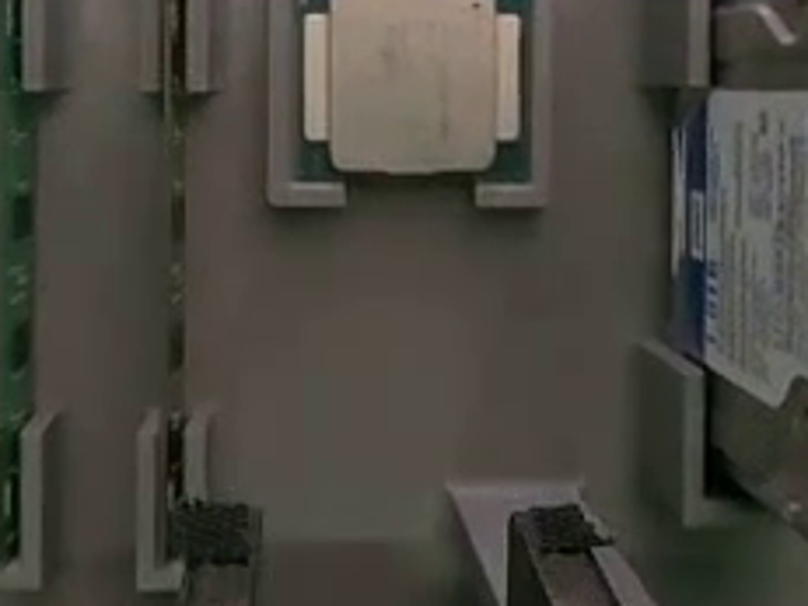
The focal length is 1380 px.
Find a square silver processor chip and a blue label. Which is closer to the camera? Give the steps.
Square silver processor chip: pixel (410, 85), depth: about 31.3 cm
Blue label: pixel (802, 274), depth: about 24.5 cm
Comparison: 24.5 < 31.3
Closer to the camera: blue label
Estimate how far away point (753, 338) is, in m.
0.269
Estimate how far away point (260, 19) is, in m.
0.324
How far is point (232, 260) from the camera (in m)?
0.325
